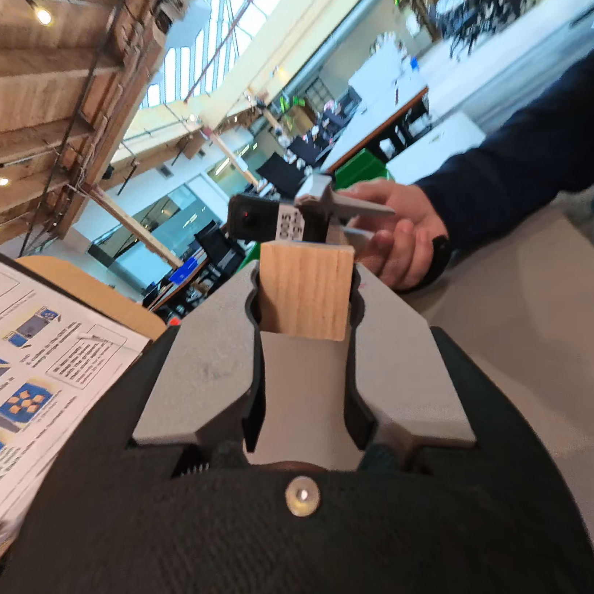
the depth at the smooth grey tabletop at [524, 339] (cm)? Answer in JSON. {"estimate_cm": 19.4}
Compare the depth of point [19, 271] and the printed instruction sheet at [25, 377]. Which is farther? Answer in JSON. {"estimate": "point [19, 271]"}
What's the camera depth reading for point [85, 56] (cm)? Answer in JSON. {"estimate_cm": 365.7}
